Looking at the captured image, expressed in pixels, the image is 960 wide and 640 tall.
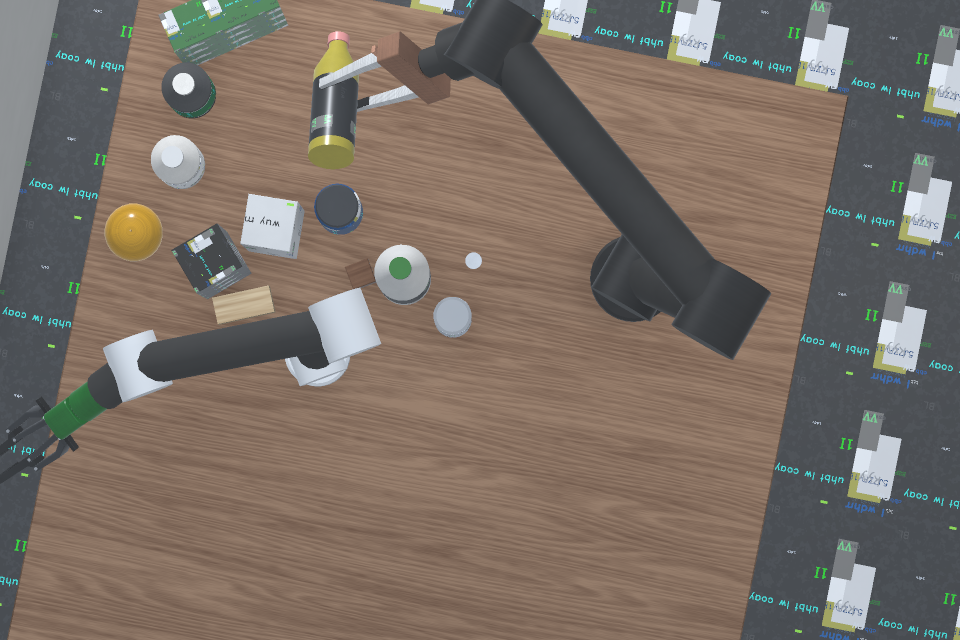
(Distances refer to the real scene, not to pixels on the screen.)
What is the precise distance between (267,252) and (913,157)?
1329mm

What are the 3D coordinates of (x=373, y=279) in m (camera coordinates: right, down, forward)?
(-0.152, -0.058, 4.955)

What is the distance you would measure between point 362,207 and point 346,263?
8.4 cm

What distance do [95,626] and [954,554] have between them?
153.8 centimetres

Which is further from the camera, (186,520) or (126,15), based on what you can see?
(126,15)

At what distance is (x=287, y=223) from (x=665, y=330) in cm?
58.2

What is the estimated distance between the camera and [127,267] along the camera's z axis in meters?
4.990

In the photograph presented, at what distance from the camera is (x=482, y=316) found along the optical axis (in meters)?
4.988

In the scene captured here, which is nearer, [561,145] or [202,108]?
[561,145]

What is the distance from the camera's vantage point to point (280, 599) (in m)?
4.973

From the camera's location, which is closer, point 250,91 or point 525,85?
point 525,85

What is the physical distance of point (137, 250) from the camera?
16.156 feet

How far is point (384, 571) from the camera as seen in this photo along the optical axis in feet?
16.322

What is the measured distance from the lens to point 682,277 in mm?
4587

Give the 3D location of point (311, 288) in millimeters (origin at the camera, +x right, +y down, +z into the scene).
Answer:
(-241, -45, 4989)

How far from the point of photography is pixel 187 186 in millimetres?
4966

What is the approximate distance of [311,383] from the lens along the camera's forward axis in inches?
194.90

